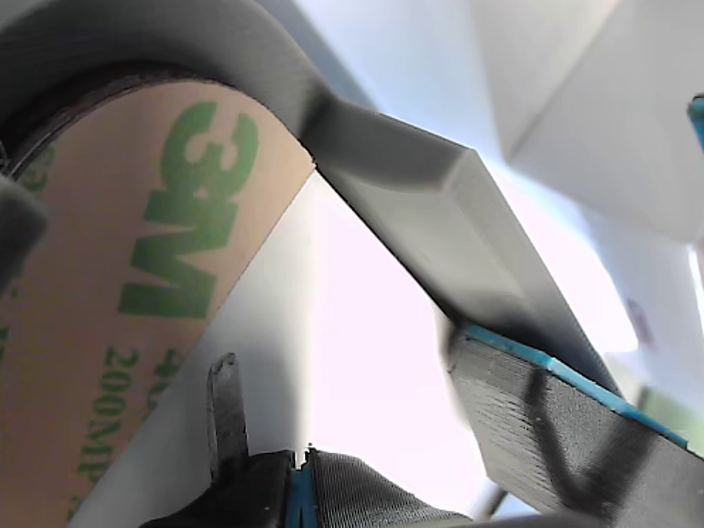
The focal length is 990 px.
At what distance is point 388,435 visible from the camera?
0.149 meters

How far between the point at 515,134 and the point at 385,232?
20.9 centimetres

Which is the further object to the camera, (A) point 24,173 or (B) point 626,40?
(B) point 626,40

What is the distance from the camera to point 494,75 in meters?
0.305

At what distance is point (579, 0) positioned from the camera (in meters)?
0.324

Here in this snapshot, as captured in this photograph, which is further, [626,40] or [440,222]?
[626,40]

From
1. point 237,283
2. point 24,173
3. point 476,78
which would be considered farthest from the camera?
point 476,78

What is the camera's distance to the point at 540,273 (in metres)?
0.131

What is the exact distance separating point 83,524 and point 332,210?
0.160 feet

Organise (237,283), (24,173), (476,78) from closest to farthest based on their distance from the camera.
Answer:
(24,173) < (237,283) < (476,78)

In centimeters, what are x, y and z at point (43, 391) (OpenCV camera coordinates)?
(-3.2, 1.3, 9.6)

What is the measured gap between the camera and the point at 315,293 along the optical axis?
0.405 feet

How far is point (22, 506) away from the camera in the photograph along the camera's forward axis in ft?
0.324

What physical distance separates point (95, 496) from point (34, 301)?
0.095ft

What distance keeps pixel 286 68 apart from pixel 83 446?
0.049 m

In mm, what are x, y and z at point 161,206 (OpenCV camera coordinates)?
(-19, -6, 98)

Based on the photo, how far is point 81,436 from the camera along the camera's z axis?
102 millimetres

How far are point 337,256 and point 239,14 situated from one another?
0.114 ft

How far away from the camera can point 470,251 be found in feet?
0.401

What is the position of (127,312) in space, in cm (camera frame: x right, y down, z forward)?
(-2.4, 0.5, 10.1)

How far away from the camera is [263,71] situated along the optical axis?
109mm

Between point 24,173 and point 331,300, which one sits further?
point 331,300

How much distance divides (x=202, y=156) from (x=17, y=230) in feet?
0.108
